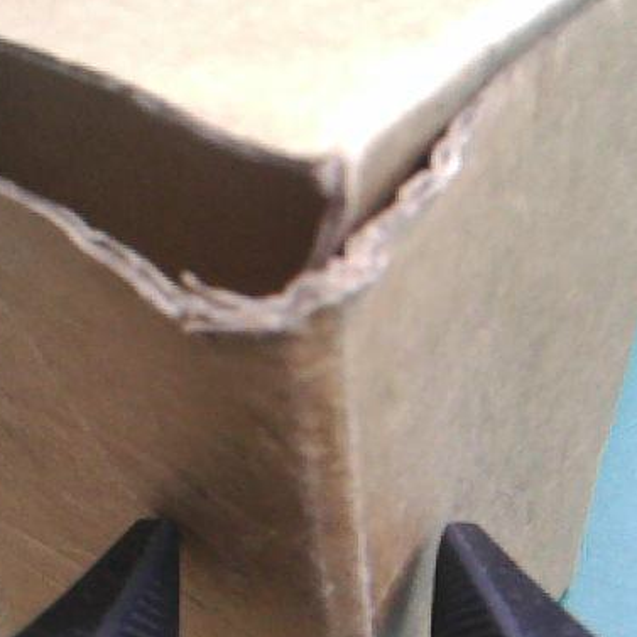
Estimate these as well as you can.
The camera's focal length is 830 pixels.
Operator: Need the left-right offset of the box near <56, 306> wrt the fingertips. Give it in centimeters. No need to be exact.
Robot: 3 cm left
Operator: From the end effector's own viewpoint, up or down to point at the box near <56, 306>?
Robot: up
